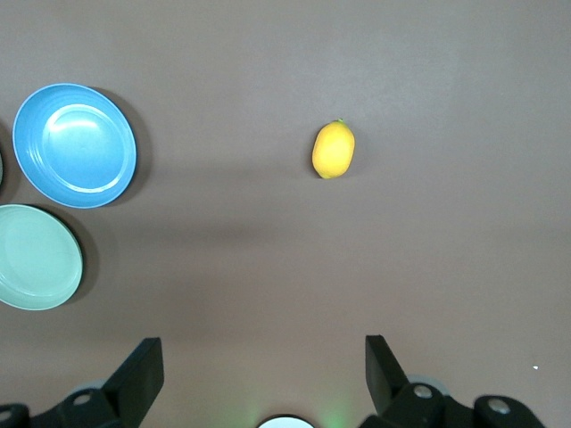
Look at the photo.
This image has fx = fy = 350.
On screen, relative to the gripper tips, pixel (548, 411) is lower.
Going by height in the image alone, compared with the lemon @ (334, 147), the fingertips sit lower.
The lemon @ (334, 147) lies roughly 15.1 inches from the fingertips.
